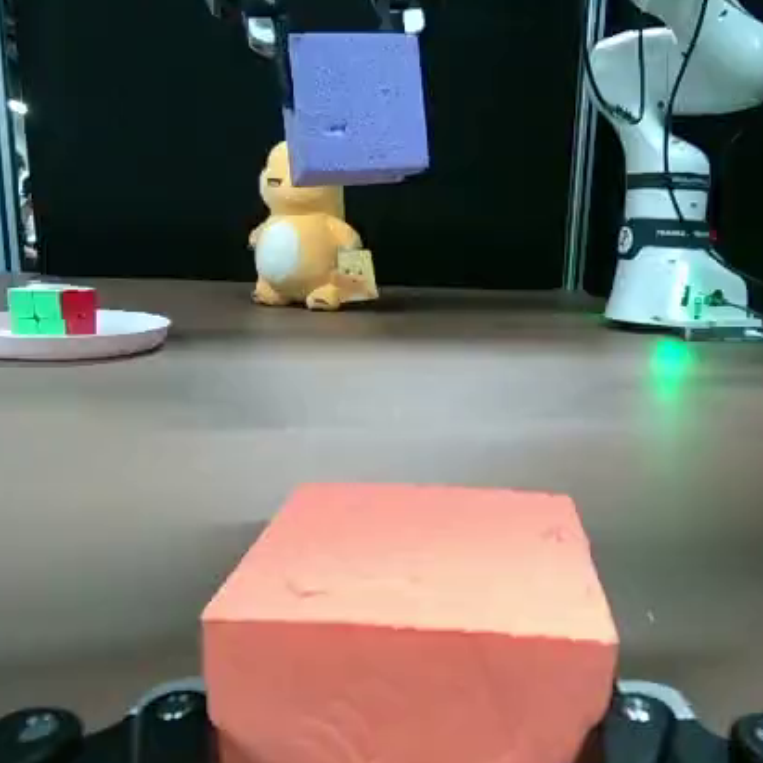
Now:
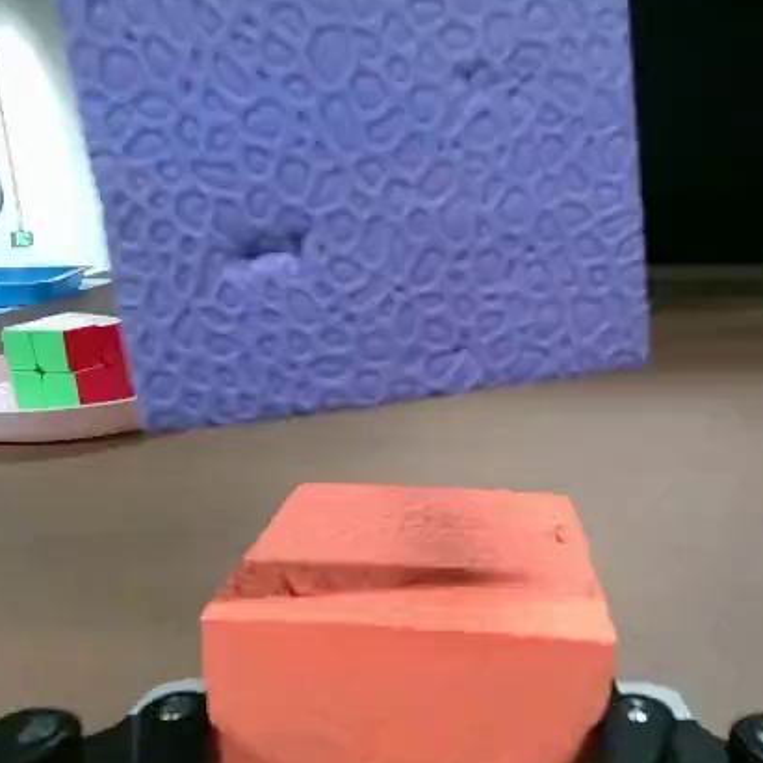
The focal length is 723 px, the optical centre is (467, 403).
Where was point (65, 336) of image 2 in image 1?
[61, 295]
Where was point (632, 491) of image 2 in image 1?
[421, 380]
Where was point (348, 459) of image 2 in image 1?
[258, 369]
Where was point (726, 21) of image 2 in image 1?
[516, 105]
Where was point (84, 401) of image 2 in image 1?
[70, 339]
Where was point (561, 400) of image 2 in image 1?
[385, 350]
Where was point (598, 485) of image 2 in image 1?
[404, 378]
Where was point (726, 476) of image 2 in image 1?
[473, 376]
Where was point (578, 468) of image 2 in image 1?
[393, 373]
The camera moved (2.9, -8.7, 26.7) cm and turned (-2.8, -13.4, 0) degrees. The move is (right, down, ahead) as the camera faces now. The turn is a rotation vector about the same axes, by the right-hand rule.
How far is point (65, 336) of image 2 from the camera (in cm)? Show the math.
In image 1: (61, 295)
Lens distortion: small
Corrected for the turn = (61, 295) rotated by (2.8, 13.4, 0) degrees = (259, 270)
Disparity in x = 259 − 65 = 194 px
Pixels from centre = 259 − 467 = -208 px
Depth = (focal length × move right − pixels from centre × move ahead) ÷ disparity = (723 × 2.9 − (-208) × 26.7) ÷ 194 = (2096.7 − (-5553.6)) ÷ 194 = 7650.3 ÷ 194 = 39.4 cm
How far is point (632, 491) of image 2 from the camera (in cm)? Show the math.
In image 1: (421, 380)
Lens distortion: small
Corrected for the turn = (421, 380) rotated by (2.8, 13.4, 0) degrees = (592, 344)
Disparity in y = 344 − 491 = -147 px
Pixels from centre = 344 − 403 = -59 px
Depth = (focal length × move down − pixels from centre × move ahead) ÷ disparity = (723 × (-8.7) − (-59) × 26.7) ÷ (-147) = (-6290.1 − (-1575.3)) ÷ (-147) = -4714.8 ÷ (-147) = 32.1 cm
